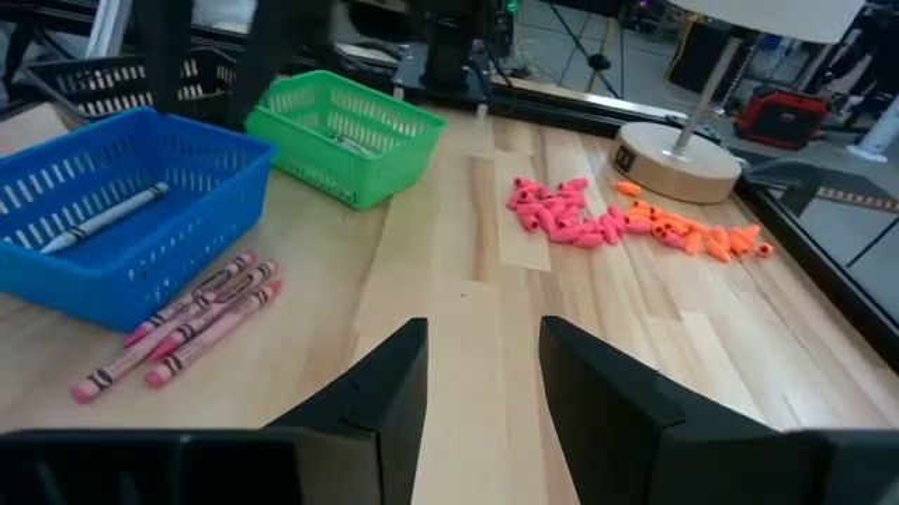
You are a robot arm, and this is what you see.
(1) Holding the pink crayon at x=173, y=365 still, which way must the gripper be shifted, right or left as the camera sees it, to end up at the pink crayon?
Solution: Left
(2) Which side should I shove the blue basket at x=110, y=278 from, left or right, so it slides out of the frame across the closer side edge?
Solution: Right
(3) To move the pink crayon toward the frame edge it is already nearest, should the wrist yaw right or left?
Solution: Right
